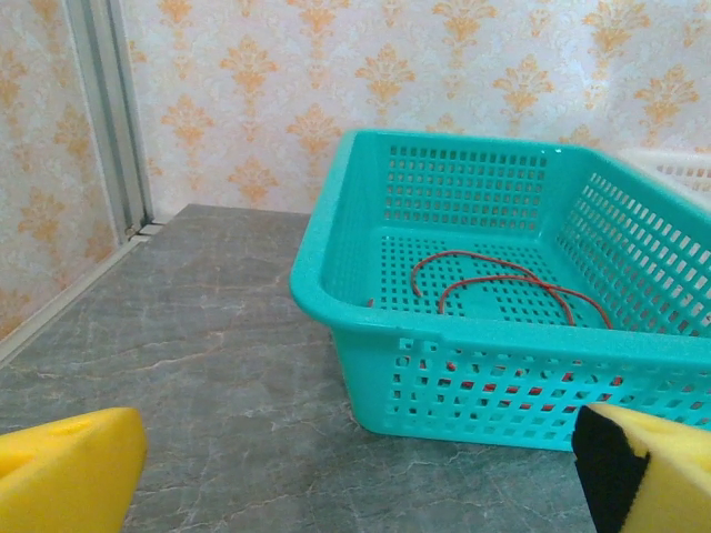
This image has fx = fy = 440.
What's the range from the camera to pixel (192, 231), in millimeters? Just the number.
463
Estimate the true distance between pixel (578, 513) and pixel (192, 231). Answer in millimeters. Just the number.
408
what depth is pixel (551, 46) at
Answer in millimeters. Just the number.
425
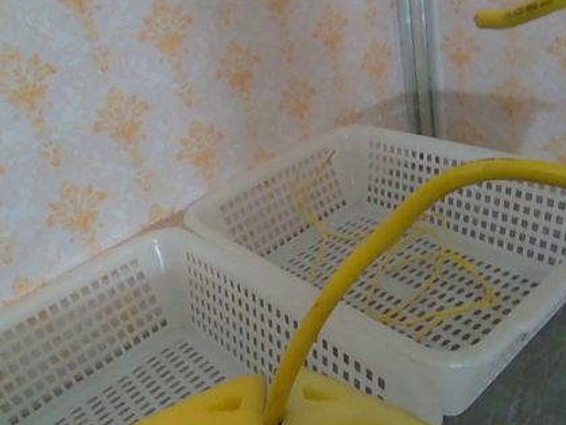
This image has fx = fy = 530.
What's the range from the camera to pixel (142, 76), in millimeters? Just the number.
497
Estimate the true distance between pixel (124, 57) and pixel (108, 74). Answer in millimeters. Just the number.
23
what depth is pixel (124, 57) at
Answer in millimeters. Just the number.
481
